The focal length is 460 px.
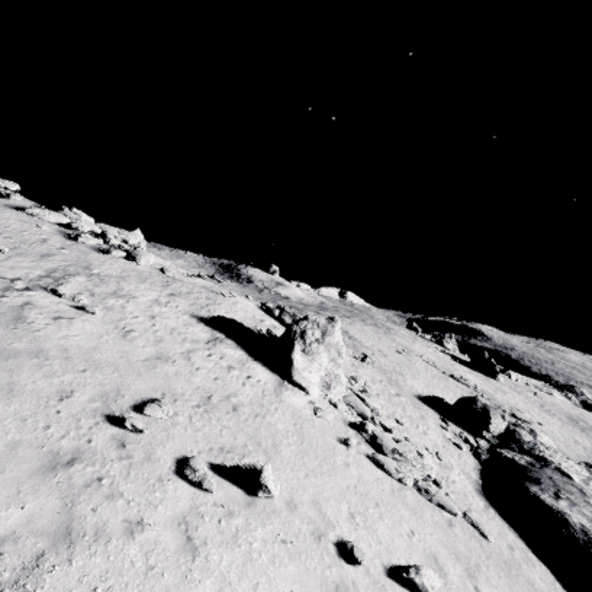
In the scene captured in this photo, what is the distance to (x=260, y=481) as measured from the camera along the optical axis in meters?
10.7

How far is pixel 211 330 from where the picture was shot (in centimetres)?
1937

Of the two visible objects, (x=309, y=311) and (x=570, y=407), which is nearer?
(x=309, y=311)

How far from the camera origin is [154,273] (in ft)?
77.2

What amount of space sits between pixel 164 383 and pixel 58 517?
6.13 metres

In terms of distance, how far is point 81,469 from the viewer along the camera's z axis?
8.84 m

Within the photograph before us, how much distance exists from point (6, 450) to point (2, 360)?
11.5ft

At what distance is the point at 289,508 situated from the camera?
10.9 metres

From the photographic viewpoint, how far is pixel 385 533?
39.6 ft

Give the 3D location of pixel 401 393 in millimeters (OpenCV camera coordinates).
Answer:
(6148, 5799, 27132)

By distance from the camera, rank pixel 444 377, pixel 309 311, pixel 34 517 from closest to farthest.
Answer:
pixel 34 517 → pixel 444 377 → pixel 309 311

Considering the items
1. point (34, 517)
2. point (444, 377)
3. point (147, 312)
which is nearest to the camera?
point (34, 517)

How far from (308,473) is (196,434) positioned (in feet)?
11.0

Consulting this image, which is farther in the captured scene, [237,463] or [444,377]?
[444,377]

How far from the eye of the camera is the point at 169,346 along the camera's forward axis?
1619 centimetres

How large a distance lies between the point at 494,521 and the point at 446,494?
2158 millimetres

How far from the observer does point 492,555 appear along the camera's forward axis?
14.3 meters

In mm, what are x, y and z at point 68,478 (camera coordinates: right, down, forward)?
(-4184, 3378, 8475)

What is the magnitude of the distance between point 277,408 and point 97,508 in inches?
328

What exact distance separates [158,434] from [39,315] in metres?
6.29

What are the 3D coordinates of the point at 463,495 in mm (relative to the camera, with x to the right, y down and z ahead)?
(6485, 7770, 17938)

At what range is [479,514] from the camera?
16937mm

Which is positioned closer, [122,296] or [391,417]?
[122,296]
